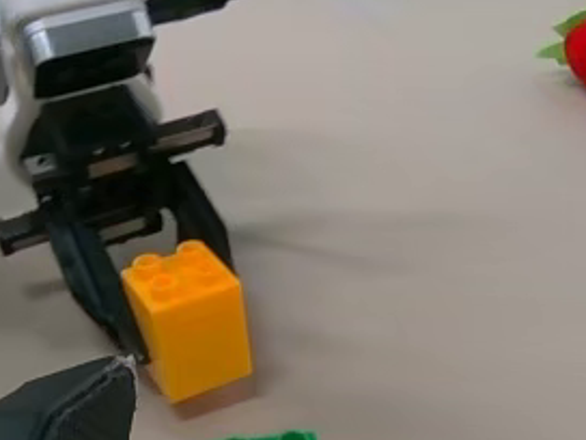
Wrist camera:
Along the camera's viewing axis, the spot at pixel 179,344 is 11.0 inches out.
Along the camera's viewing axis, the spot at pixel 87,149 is 12.4 inches out.
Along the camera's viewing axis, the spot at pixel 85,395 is 3.2 inches out.
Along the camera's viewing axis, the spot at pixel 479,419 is 11.7 inches out.
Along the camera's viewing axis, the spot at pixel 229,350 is 11.4 inches out.
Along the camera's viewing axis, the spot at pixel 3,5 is 10.9 inches out.
